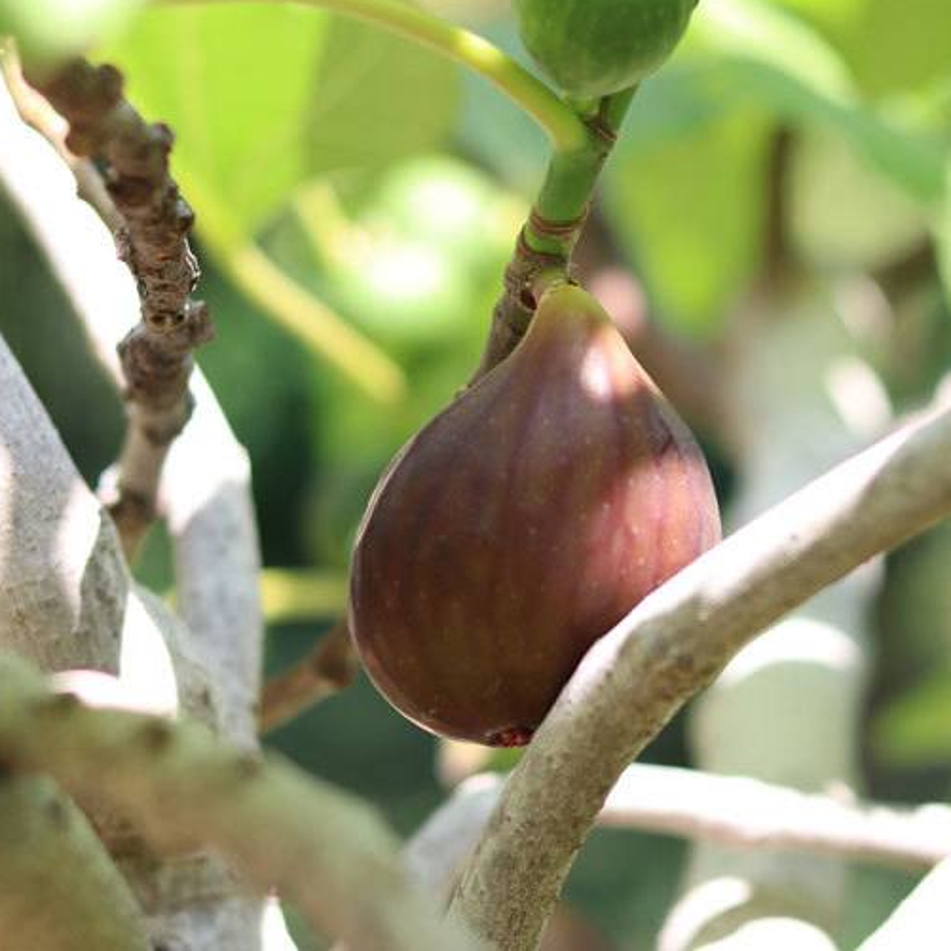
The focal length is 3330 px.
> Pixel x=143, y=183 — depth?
Roughly 40.9 centimeters.
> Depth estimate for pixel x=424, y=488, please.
Roughly 42.7 centimeters.
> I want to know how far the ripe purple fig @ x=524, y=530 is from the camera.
Roughly 42.2 centimeters.
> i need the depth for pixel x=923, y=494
Roughly 39.9 centimeters.
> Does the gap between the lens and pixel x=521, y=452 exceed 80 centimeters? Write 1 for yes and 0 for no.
0
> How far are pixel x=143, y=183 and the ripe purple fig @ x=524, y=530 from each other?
Roughly 6.5 centimeters.
